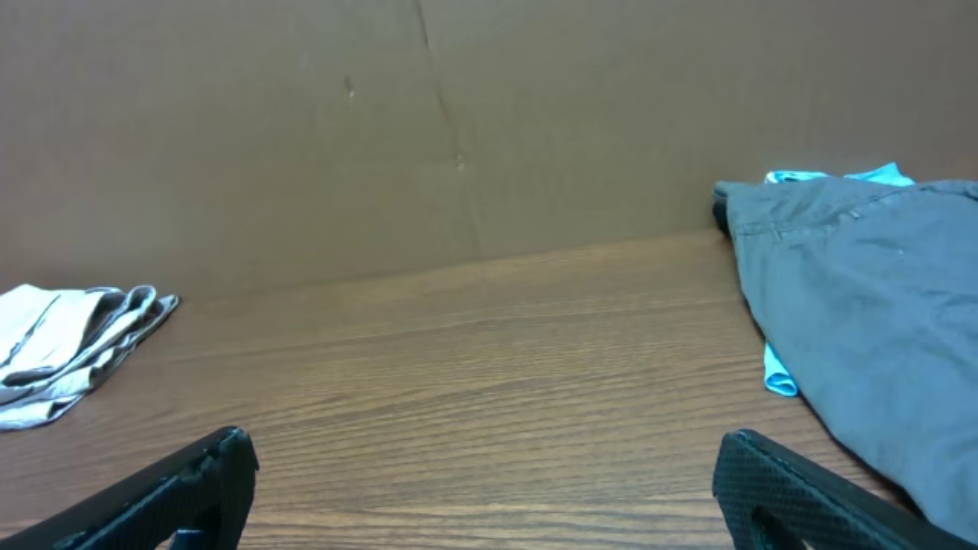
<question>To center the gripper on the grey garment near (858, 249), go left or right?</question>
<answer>Right for the grey garment near (858, 249).</answer>
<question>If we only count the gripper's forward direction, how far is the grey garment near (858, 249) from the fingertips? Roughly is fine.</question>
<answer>302 mm or so.</answer>
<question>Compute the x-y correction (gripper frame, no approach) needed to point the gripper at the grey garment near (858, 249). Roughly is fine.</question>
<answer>It's 302 mm right and 77 mm down in the gripper's frame.</answer>
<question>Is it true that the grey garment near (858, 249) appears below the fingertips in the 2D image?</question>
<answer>No.</answer>
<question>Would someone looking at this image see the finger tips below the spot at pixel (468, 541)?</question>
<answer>No.</answer>
